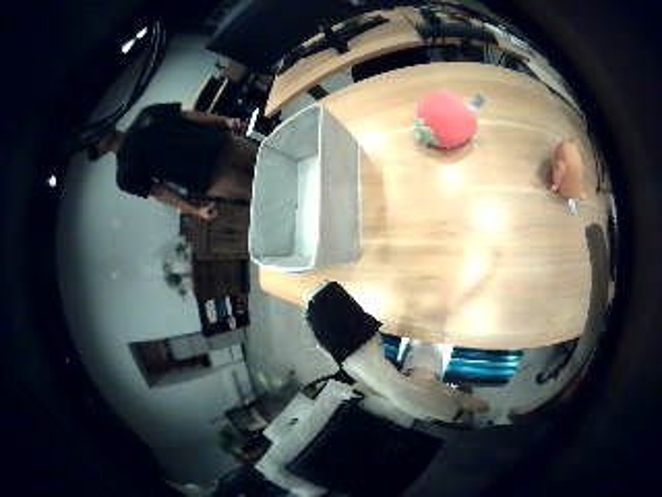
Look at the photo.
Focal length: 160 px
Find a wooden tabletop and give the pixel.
(466, 259)
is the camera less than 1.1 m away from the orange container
no orange container in this image
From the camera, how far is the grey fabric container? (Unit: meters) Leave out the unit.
0.469
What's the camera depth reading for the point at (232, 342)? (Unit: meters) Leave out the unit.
2.152
